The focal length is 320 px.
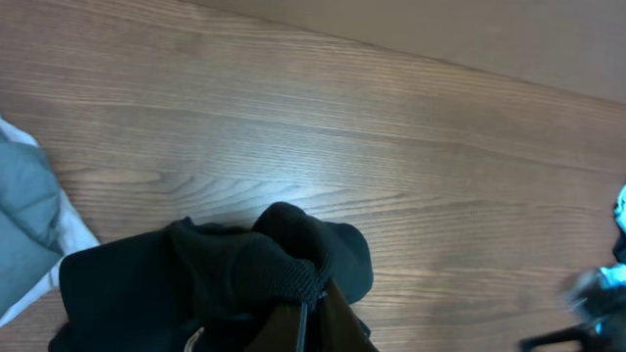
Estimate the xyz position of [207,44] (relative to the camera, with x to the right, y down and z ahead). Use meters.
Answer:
(-0.153, -0.191, 0.460)

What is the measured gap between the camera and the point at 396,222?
510 mm

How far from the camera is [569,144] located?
67.3 centimetres

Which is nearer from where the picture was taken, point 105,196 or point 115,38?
point 105,196

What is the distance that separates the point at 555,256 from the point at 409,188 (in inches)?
13.65

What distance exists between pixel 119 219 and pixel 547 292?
723 millimetres

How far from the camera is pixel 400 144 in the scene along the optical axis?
53.6cm

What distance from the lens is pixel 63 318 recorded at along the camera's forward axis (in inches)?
13.94

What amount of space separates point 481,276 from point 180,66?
586 mm

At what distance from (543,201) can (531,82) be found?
25.2 centimetres

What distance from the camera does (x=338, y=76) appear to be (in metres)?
0.52

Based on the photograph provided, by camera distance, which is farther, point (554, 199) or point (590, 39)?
point (554, 199)

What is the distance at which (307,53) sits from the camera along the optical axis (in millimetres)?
510

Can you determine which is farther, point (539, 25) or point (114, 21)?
point (539, 25)

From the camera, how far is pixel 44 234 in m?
0.30

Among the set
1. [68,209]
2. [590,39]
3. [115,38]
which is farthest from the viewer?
[590,39]

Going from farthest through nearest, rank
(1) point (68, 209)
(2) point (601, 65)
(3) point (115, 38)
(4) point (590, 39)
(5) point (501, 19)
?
(2) point (601, 65) → (4) point (590, 39) → (5) point (501, 19) → (3) point (115, 38) → (1) point (68, 209)

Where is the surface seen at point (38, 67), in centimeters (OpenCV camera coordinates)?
(-33.6, -13.4, 38.8)

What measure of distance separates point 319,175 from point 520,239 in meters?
0.41

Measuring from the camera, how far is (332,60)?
0.52 m

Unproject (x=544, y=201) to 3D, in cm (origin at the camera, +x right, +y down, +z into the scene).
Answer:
(45.6, 5.0, 62.1)

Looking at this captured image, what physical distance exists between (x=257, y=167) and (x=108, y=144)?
18.9 cm

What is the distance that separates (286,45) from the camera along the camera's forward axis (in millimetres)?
500
